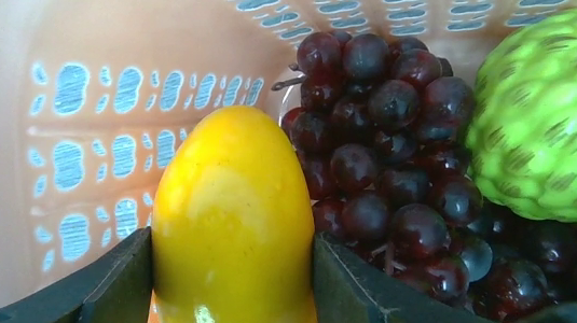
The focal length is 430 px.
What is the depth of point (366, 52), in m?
0.159
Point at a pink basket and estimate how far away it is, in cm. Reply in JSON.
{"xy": [40, 86], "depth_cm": 10.7}
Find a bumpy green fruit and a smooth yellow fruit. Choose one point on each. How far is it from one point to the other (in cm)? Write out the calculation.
Bumpy green fruit: at (536, 129), depth ≈ 12.9 cm
Smooth yellow fruit: at (233, 237), depth ≈ 12.3 cm
Offset across the image ≈ 9.9 cm
Depth offset = 12.9 - 12.3 = 0.6 cm
Total distance = √(offset across the image² + depth offset²) = √(9.9² + 0.6²) = 9.9 cm
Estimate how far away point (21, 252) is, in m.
0.111
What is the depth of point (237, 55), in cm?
17.0
